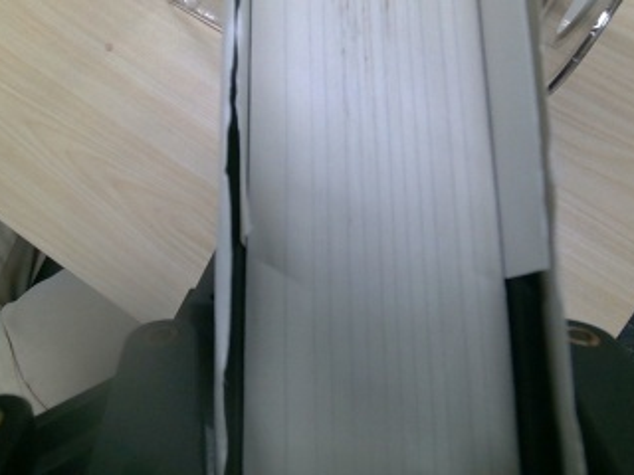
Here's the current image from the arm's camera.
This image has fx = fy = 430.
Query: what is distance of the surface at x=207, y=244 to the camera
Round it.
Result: Roughly 30 cm.
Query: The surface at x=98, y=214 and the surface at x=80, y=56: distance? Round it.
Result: It comes to 12 cm.
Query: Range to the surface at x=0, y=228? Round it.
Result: Looks like 43 cm.
